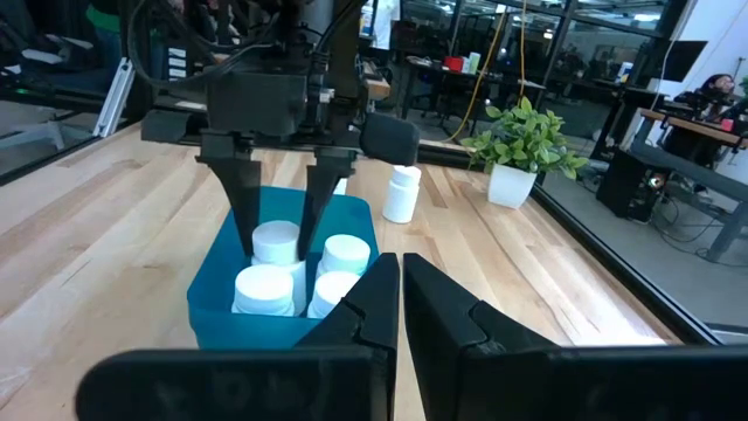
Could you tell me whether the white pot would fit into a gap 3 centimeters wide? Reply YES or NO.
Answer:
NO.
